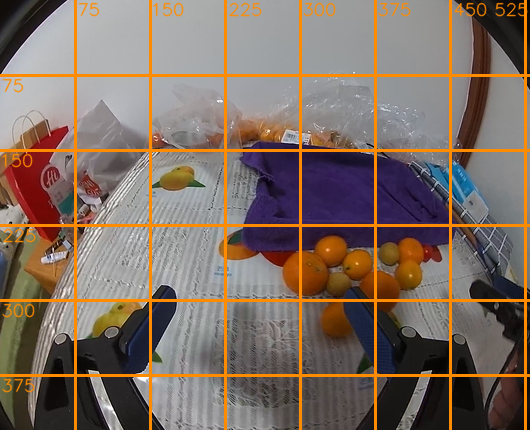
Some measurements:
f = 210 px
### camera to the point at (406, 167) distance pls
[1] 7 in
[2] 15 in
2

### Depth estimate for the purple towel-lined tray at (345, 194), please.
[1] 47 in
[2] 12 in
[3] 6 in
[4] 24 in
2

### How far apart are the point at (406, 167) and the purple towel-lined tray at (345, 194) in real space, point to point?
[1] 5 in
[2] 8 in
2

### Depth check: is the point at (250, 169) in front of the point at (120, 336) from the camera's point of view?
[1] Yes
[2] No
2

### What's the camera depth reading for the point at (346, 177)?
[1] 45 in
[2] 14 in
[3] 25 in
2

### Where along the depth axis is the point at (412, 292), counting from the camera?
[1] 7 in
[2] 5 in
1

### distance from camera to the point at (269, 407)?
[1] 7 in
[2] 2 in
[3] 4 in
3

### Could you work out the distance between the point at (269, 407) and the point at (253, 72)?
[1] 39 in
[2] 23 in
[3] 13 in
2

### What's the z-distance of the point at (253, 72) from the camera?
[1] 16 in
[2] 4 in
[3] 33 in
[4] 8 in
1

